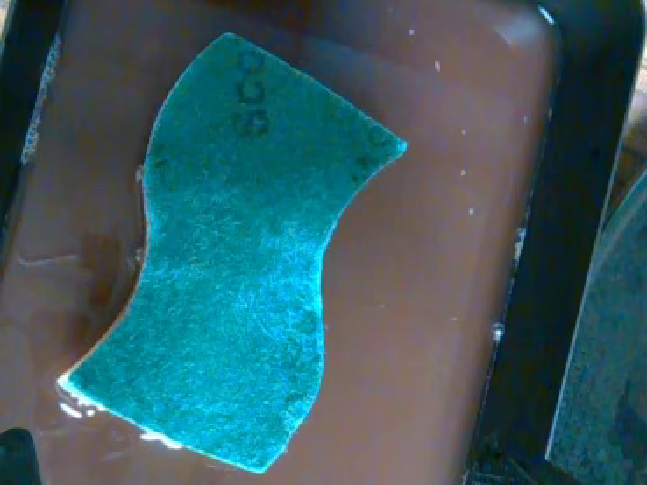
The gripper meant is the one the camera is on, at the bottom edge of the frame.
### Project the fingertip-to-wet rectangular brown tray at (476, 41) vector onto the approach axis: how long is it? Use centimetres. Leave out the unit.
15.0

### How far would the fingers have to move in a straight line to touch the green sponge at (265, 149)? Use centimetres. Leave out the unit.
9.8

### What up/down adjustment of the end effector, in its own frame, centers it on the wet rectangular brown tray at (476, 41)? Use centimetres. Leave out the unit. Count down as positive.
-5.4

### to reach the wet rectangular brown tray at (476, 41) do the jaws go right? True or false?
true

